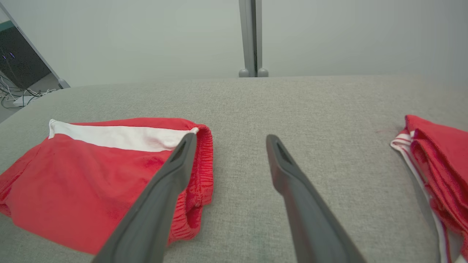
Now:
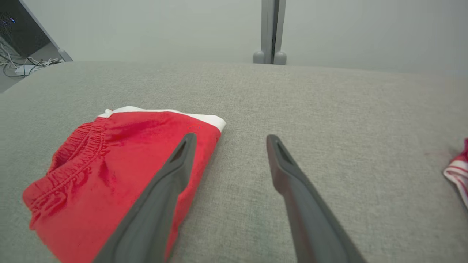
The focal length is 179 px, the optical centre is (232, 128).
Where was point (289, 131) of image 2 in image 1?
[264, 124]
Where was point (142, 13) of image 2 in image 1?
[137, 42]
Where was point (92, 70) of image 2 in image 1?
[94, 92]
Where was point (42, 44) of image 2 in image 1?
[41, 75]
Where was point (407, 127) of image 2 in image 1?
[361, 114]
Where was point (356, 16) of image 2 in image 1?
[323, 33]
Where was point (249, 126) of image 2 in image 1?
[231, 123]
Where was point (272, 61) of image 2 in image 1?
[256, 77]
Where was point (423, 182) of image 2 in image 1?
[373, 152]
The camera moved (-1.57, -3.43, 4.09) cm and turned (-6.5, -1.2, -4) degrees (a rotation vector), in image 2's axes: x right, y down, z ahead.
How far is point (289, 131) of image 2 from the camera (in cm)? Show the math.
Match in image 1: (264, 124)
Lens distortion: small
With the camera's turn undone = (264, 124) rotated by (6.5, 1.2, 4) degrees = (269, 106)
Parallax in y = 106 - 131 = -25 px
Pixels from centre = 106 - 128 = -22 px
Depth = (focal length · move down - pixels from centre · move ahead) / parallax = (179 · (-3.43) - (-22) · 4.09) / (-25) = (-613.97 - (-89.98)) / (-25) = -523.99 / (-25) = 21.0 cm
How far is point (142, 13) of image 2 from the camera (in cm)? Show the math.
Match in image 1: (137, 42)
Lens distortion: small
With the camera's turn undone = (137, 42) rotated by (6.5, 1.2, 4) degrees = (143, 10)
Parallax in y = 10 - 13 = -3 px, too small to triangulate
Depth by eye ≈ 59.1 cm
